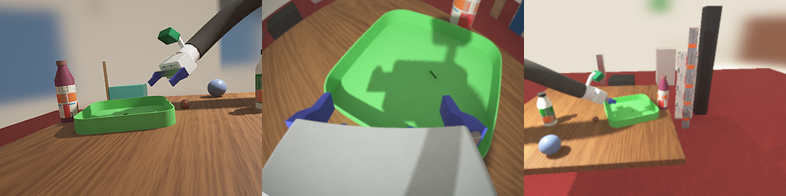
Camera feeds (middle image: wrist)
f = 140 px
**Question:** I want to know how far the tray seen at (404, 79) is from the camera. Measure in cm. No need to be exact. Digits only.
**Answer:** 23

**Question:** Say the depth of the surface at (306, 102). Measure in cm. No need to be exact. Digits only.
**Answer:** 23

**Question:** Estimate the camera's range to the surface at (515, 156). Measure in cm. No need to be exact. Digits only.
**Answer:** 16

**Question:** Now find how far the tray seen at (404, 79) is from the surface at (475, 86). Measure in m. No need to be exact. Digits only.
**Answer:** 0.13

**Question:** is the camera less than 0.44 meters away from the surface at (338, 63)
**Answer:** yes

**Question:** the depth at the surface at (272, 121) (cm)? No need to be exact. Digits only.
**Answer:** 21

